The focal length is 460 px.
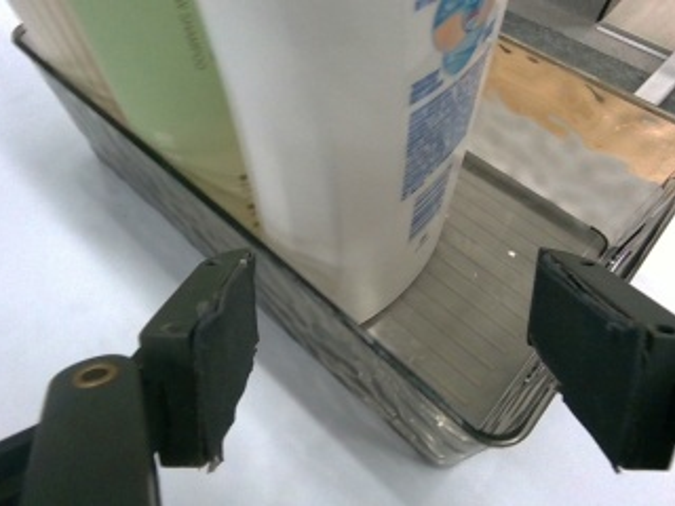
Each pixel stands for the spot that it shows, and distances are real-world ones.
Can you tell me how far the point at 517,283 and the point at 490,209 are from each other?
0.148 feet

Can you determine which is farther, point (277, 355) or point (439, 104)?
point (277, 355)

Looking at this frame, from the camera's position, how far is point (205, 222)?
17.9 centimetres

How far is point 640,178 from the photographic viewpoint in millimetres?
201

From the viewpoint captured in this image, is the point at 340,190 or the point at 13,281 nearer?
the point at 340,190

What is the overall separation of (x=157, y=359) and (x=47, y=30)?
175 millimetres

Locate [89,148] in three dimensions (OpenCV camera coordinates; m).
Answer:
(-0.146, -0.062, 0.275)

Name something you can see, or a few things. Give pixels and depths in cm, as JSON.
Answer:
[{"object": "white bottle", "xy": [351, 138], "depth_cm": 11.4}, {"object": "green bottle", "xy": [161, 95], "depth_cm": 14.7}]

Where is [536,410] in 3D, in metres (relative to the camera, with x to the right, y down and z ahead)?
(0.053, 0.042, 0.120)

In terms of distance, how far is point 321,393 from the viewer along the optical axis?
19.9 cm

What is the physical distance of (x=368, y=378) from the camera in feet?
0.527

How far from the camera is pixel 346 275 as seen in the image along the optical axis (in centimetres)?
16.4

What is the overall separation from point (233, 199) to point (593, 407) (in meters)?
0.142

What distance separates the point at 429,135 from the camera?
0.417ft

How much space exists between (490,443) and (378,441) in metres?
0.082

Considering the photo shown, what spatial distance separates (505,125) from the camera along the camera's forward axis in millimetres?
236

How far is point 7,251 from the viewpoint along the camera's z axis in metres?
0.240

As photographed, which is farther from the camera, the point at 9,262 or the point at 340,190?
the point at 9,262
